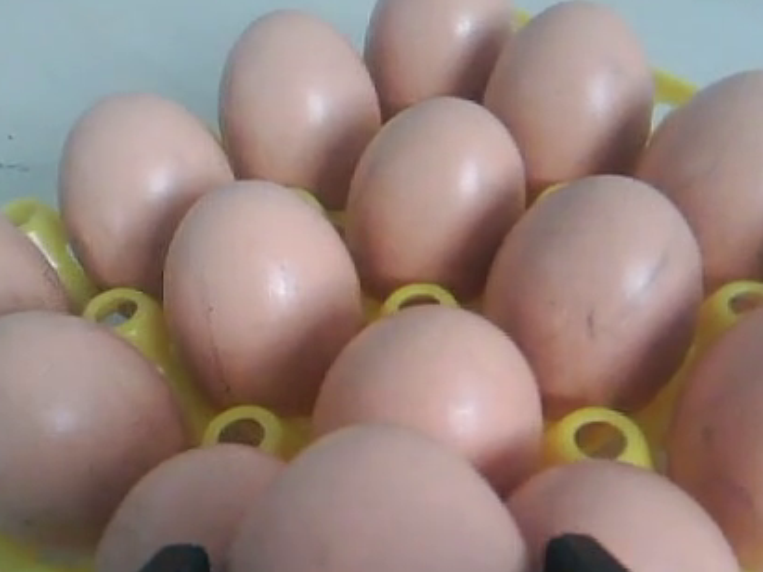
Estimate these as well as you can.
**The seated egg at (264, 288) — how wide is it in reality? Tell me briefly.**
Best guess: 4.1 cm.

